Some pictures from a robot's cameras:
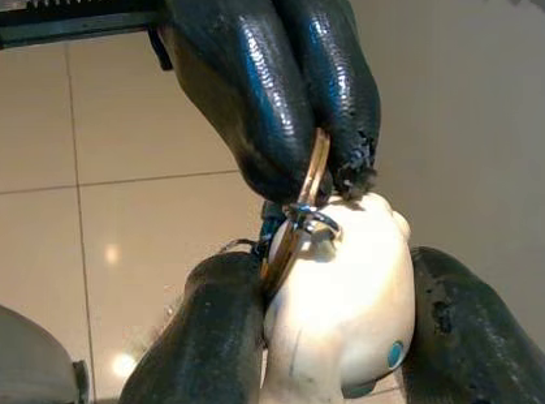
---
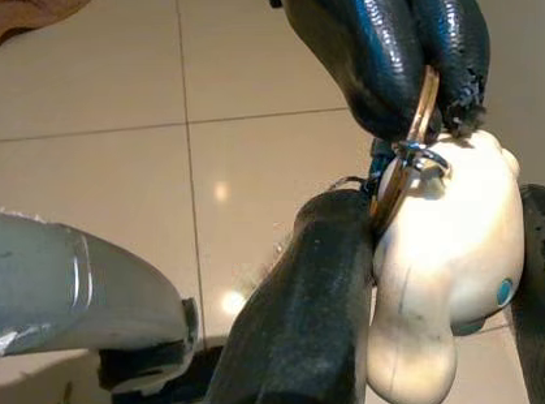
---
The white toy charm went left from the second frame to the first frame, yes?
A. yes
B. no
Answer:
A
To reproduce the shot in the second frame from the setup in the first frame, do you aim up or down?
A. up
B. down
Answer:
B
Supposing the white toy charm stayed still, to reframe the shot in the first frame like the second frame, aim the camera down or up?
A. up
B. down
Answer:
B
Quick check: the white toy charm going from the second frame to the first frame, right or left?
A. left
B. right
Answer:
A
